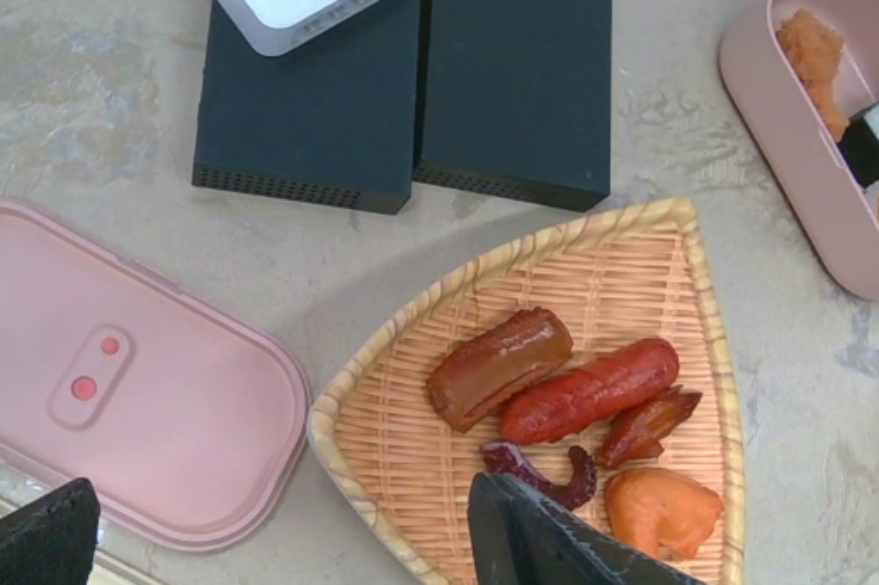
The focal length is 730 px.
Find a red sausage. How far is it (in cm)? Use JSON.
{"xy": [626, 376], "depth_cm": 33.7}
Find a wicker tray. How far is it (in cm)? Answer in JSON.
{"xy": [611, 266], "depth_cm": 35.5}
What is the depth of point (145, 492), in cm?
31.0
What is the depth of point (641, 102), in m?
0.406
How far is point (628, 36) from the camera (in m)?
0.412
